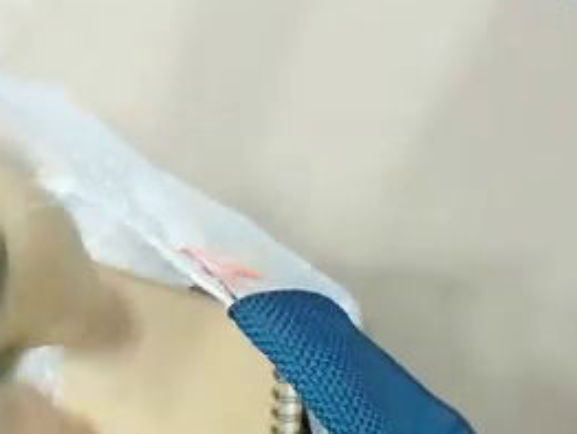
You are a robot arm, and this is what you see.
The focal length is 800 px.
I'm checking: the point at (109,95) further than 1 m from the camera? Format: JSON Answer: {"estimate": false}
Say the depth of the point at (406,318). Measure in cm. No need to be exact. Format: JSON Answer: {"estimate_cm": 37}
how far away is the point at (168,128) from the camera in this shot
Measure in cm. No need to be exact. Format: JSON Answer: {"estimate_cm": 44}
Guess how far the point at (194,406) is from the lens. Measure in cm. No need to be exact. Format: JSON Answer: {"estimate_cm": 35}
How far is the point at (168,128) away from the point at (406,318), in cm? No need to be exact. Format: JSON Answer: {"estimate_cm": 17}
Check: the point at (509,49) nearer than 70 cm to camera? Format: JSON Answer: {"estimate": true}
